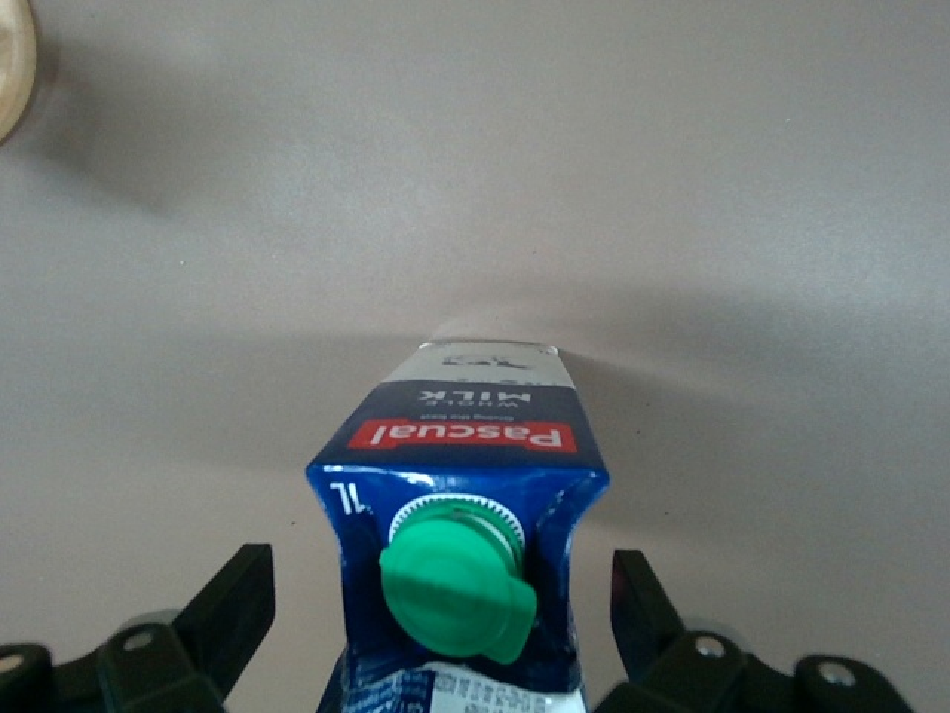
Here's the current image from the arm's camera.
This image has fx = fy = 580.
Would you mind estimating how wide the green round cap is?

33 mm

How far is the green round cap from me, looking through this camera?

It's 122 mm away.

